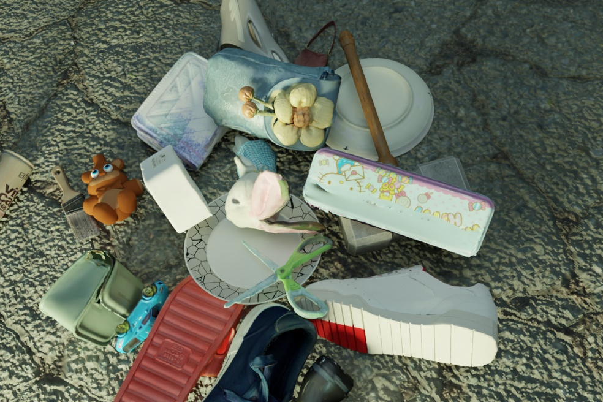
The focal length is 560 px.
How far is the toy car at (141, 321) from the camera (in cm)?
74.9
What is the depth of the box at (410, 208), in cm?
66.9
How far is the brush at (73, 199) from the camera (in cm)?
86.8
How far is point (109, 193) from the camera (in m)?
0.81
